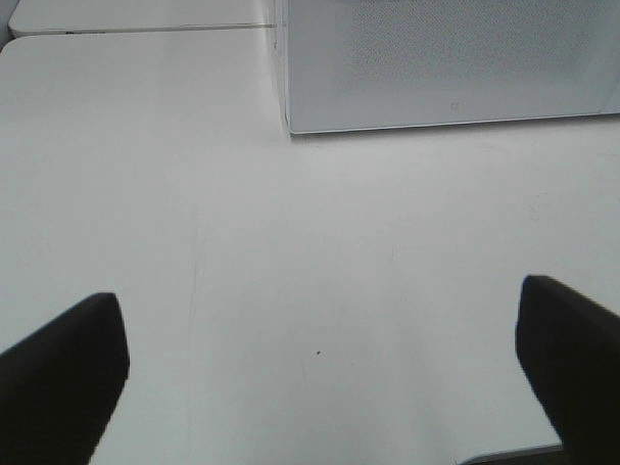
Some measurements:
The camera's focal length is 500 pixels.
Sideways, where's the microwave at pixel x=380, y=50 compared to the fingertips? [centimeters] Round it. right by 6 cm
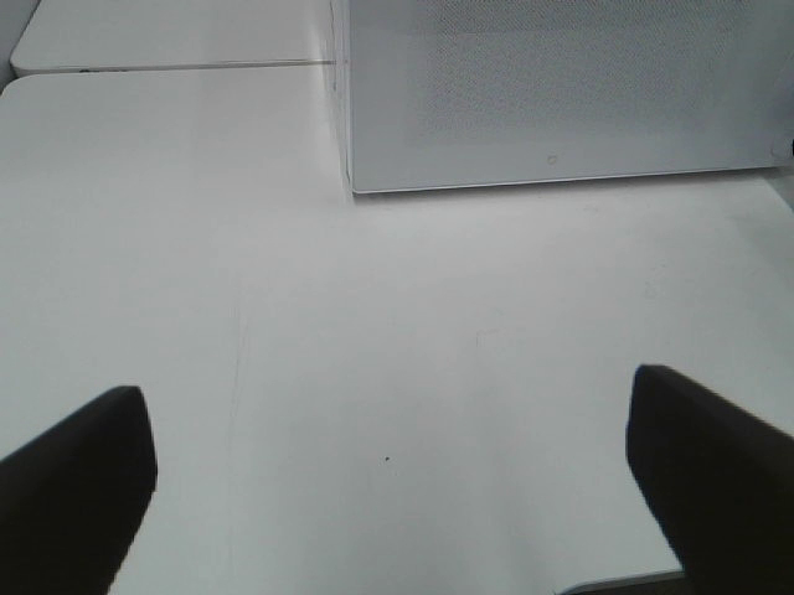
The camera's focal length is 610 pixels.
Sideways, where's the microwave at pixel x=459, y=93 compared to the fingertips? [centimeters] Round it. right by 6 cm
